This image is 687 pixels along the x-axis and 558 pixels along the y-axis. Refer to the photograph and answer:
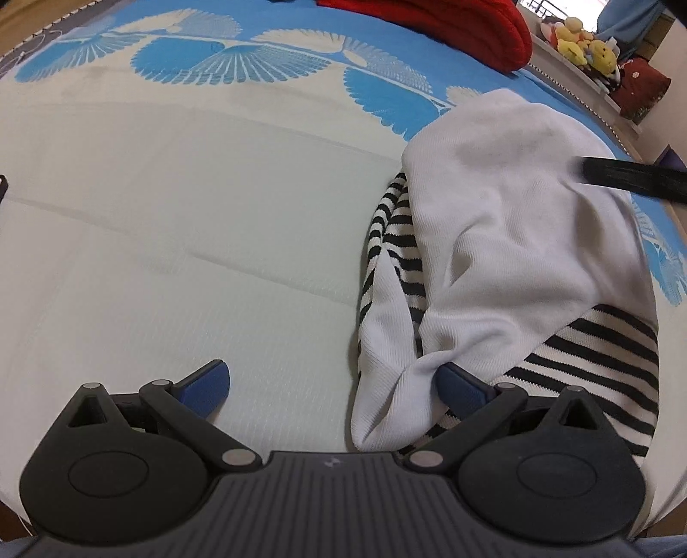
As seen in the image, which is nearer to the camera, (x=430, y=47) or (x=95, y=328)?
(x=95, y=328)

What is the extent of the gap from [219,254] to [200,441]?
140 mm

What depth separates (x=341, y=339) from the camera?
7.10 inches

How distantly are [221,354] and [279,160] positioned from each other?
157 millimetres

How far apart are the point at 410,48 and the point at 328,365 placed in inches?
24.83

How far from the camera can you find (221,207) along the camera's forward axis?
20.4 cm

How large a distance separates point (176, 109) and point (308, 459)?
0.312m

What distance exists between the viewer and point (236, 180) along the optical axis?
218 millimetres

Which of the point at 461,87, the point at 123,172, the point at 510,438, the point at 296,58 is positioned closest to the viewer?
the point at 510,438

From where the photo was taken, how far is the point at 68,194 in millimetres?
178

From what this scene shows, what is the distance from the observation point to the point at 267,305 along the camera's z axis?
0.180m

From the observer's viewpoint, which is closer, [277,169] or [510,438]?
[510,438]

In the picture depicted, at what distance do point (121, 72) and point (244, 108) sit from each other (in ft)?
0.666

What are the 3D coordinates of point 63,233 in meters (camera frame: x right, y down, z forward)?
(-0.190, -0.037, 0.164)

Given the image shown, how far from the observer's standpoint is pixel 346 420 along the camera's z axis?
0.519ft

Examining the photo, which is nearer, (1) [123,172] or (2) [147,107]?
(1) [123,172]

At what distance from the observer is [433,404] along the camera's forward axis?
4.99 inches

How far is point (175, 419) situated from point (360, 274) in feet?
0.498

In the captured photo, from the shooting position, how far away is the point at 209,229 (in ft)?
0.635

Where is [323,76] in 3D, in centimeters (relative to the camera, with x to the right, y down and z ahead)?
(-1.3, -25.9, 33.4)

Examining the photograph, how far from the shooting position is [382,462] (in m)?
0.059

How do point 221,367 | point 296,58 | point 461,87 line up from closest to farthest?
point 221,367
point 296,58
point 461,87

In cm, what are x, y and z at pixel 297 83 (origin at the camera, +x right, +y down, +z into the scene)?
(-4.1, -23.0, 31.0)
